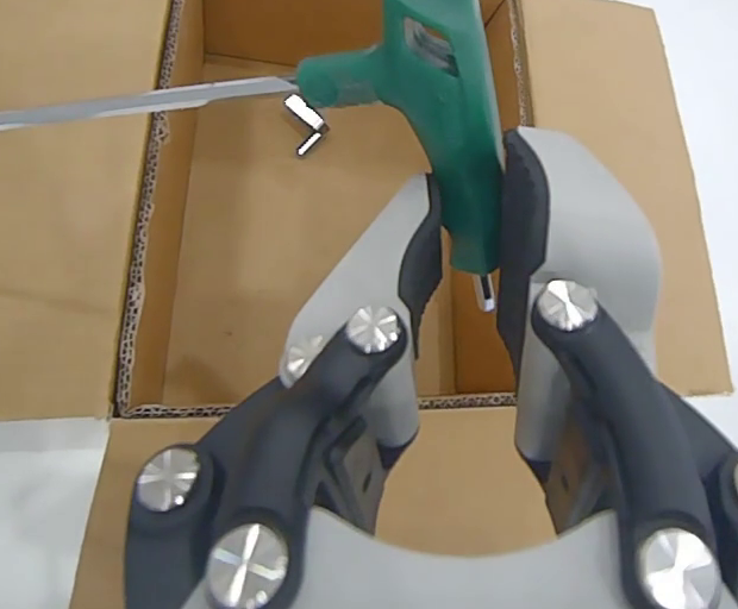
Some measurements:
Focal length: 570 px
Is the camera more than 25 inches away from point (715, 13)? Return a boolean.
true

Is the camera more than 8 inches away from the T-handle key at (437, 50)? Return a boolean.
false

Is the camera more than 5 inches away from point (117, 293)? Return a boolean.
true

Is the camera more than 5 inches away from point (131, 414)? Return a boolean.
true

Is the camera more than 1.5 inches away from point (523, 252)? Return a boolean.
true

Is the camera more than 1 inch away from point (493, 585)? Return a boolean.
true

